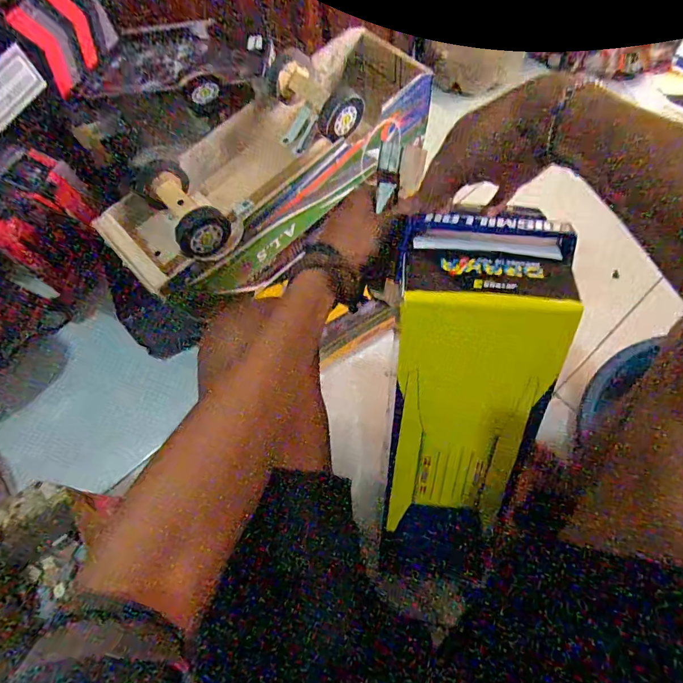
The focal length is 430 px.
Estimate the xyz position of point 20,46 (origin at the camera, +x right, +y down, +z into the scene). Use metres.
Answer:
(-0.398, -0.367, 0.533)

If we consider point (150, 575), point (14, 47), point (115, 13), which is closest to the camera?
point (150, 575)

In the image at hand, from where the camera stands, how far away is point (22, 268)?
0.561m

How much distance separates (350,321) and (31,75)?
21.03 inches

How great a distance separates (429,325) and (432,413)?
0.315 ft

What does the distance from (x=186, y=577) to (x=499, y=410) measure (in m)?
0.286

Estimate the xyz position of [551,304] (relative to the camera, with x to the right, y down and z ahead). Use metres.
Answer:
(0.162, -0.029, 0.329)

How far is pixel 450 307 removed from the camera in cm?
34.4

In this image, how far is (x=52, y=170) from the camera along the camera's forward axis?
2.034 ft

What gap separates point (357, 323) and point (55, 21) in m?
0.568

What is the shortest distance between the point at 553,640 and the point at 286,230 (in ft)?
1.669

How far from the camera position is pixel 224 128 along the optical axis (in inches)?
21.64

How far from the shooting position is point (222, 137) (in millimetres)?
550

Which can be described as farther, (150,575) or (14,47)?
(14,47)

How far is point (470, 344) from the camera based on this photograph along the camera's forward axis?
36.3cm

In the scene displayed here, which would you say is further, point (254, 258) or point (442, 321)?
point (254, 258)

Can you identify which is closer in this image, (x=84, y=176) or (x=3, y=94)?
(x=3, y=94)

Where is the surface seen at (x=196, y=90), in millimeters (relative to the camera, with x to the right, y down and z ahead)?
(-210, -365, 622)

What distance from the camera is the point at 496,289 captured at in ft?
1.113

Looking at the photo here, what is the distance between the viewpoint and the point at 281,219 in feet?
1.823

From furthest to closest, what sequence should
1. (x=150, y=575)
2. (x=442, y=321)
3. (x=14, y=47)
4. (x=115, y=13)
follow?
1. (x=115, y=13)
2. (x=14, y=47)
3. (x=442, y=321)
4. (x=150, y=575)

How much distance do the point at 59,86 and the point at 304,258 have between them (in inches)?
16.32

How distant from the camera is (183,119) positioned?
650 millimetres
